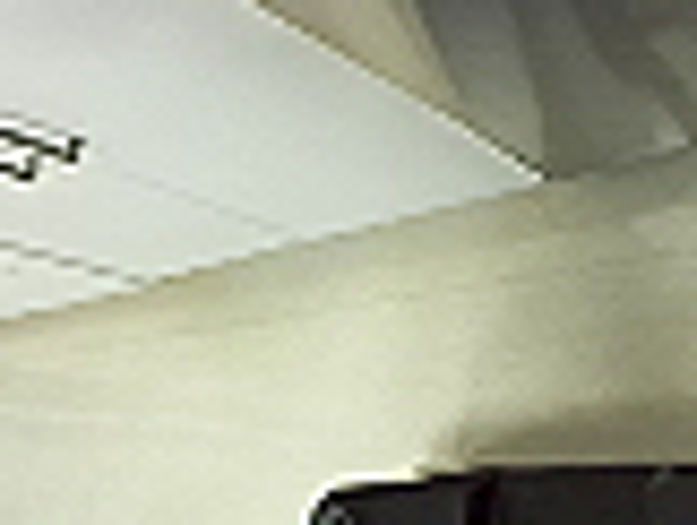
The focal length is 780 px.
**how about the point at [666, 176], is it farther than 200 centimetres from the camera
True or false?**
false

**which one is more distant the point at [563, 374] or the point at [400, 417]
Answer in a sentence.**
Comparing the point at [400, 417] and the point at [563, 374], the more distant object is the point at [400, 417].

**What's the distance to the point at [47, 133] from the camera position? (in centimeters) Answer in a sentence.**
From the lens, the point at [47, 133] is about 99.5 centimetres away.

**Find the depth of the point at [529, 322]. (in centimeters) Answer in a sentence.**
From the viewpoint of this photo, the point at [529, 322] is 110.5 centimetres away.

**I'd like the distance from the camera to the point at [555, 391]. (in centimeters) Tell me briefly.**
The point at [555, 391] is at a depth of 104.7 centimetres.

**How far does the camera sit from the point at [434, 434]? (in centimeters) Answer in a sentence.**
Along the camera's viewing axis, the point at [434, 434] is 117.5 centimetres out.

